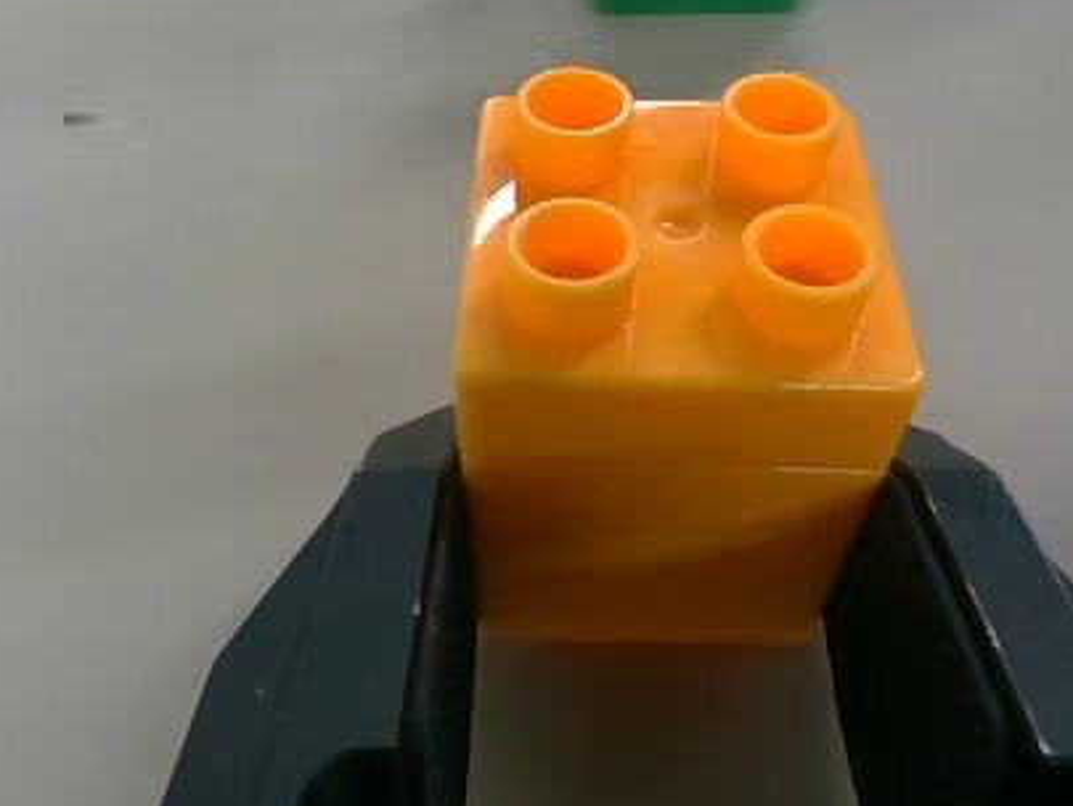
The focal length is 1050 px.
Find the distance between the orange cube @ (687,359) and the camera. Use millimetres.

roughly 72 millimetres

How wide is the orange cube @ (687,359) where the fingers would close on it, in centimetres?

roughly 3.2 centimetres

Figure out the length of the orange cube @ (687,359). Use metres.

roughly 0.048 metres

